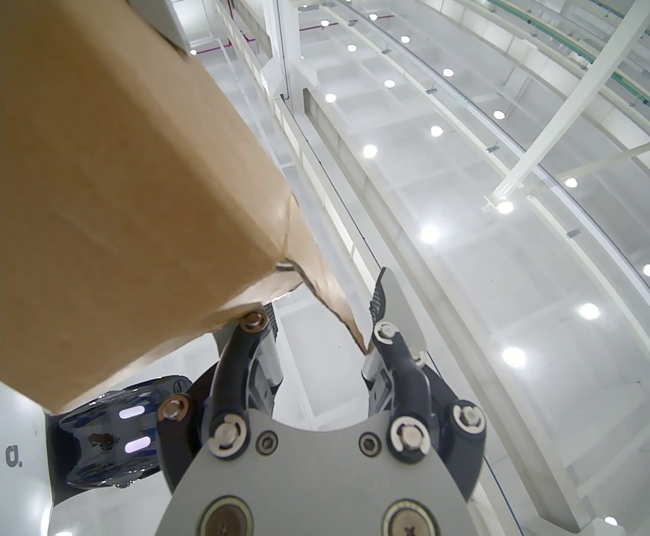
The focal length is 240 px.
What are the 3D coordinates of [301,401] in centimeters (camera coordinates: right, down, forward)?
(-23.4, 198.4, 377.8)

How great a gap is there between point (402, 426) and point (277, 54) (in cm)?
717.9

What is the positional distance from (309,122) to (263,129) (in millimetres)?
1147

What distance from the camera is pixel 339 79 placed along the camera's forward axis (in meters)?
5.399

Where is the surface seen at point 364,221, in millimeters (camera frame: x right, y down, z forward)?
(918, -1024, 4632)

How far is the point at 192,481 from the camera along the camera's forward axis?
0.053 meters

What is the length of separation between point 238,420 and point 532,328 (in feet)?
14.625

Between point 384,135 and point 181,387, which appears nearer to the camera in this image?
point 181,387

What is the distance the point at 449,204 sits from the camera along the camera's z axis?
4.030 meters

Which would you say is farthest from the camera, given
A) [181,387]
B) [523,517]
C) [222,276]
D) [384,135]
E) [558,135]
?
[384,135]

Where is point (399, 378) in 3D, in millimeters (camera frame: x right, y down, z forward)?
(26, 32, 76)

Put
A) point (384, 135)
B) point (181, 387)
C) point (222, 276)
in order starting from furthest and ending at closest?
point (384, 135), point (181, 387), point (222, 276)

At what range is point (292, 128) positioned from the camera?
532.8cm

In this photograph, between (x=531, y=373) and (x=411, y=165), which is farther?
(x=411, y=165)

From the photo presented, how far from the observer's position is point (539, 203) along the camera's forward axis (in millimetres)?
3429

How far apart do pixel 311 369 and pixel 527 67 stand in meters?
6.640

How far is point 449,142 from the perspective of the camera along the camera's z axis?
4330 mm

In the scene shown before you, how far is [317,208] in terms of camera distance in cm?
517.1

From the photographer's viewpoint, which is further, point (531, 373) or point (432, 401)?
point (531, 373)

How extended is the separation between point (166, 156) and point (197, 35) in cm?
959.6

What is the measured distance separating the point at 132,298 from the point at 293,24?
23.105 ft

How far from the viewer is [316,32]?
230.05 inches

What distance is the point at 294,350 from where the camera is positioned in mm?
4107
